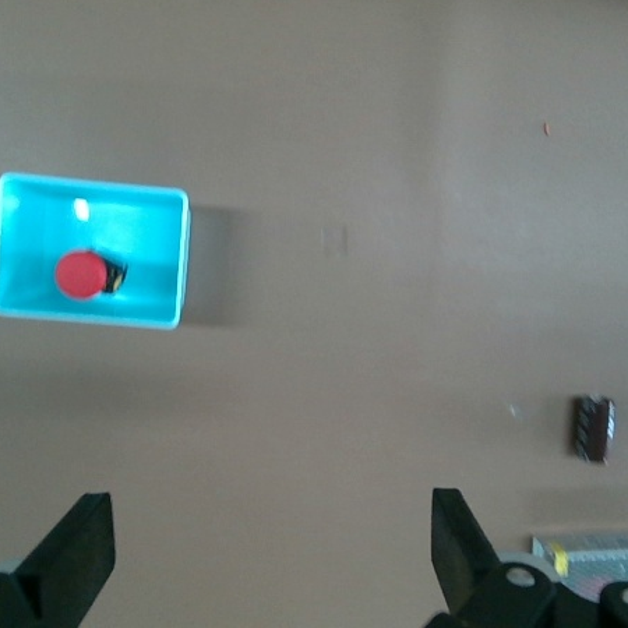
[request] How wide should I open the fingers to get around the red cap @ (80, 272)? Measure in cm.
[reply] 4
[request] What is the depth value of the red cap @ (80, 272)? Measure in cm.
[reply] 41
